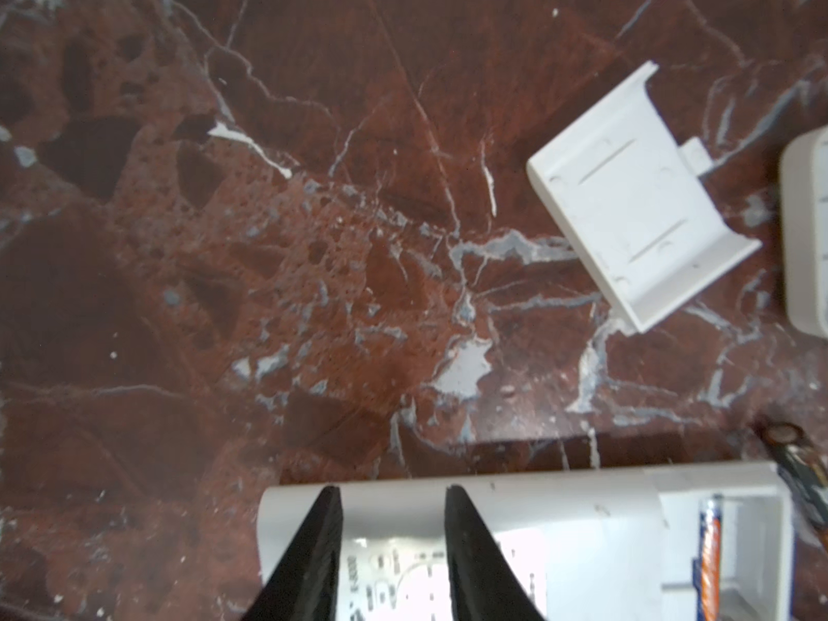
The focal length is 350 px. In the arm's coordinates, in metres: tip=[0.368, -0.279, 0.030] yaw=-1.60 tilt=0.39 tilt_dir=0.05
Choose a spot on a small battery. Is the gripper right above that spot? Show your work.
Small battery: pixel (794, 451)
Going straight down, the gripper lands at: (391, 492)
Offset right in the image ≈ 0.124 m
Offset up in the image ≈ 0.009 m
Image right, in the arm's axes = (cos(yaw), sin(yaw)) = (cos(-1.60), sin(-1.60)) = (-0.029, -1.000)
Image up, in the arm's axes = (-sin(yaw), cos(yaw)) = (1.000, -0.029)
Move = offset right × image right + offset up × image up = 0.124 × (-0.029, -1.000) + 0.009 × (1.000, -0.029) = (0.005, -0.124) m
New position = tip + move = (0.368, -0.279) + (0.005, -0.124) = (0.373, -0.403) m
Length of the move = √(0.005² + (-0.124)²) = 0.124 m
Lined up (within 0.02 m)? 0.124 ≥ 0.02, so no
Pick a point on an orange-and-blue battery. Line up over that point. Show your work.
Orange-and-blue battery: pixel (711, 514)
Going straight down, the gripper lands at: (391, 492)
Offset right in the image ≈ 0.087 m
Offset up in the image ≈ -0.001 m
Image right, in the arm's axes = (cos(yaw), sin(yaw)) = (cos(-1.60), sin(-1.60)) = (-0.029, -1.000)
Image up, in the arm's axes = (-sin(yaw), cos(yaw)) = (1.000, -0.029)
Move = offset right × image right + offset up × image up = 0.087 × (-0.029, -1.000) + (-0.001) × (1.000, -0.029) = (-0.004, -0.087) m
New position = tip + move = (0.368, -0.279) + (-0.004, -0.087) = (0.364, -0.366) m
Length of the move = √((-0.004)² + (-0.087)²) = 0.087 m
Lined up to begin with (within 0.02 m)? 0.087 ≥ 0.02, so no
